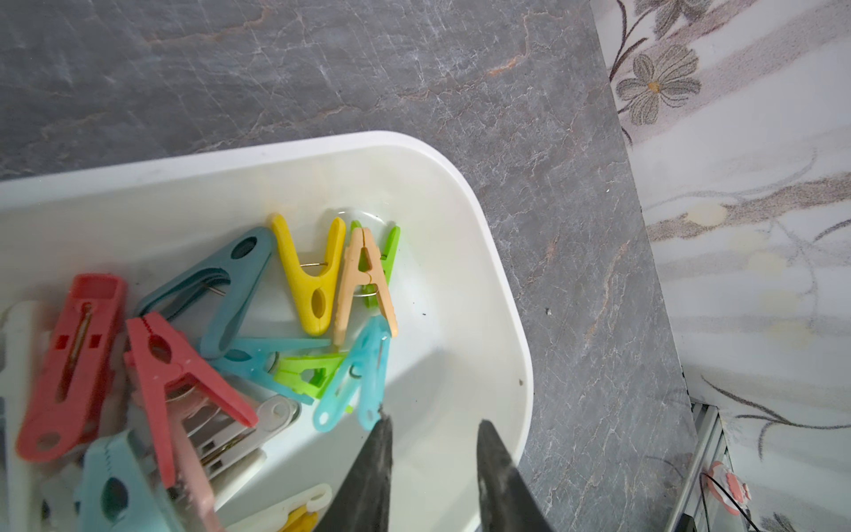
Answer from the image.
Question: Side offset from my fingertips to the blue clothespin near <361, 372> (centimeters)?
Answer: left 3.4cm

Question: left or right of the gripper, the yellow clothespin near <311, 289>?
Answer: left

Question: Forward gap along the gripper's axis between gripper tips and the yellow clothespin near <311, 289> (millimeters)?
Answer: 63mm

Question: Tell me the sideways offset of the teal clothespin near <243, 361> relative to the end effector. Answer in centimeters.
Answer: left 8.0cm

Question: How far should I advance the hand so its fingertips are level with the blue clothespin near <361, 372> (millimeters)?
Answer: 43mm

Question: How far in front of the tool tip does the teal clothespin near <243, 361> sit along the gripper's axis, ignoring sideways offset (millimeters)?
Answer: 33mm

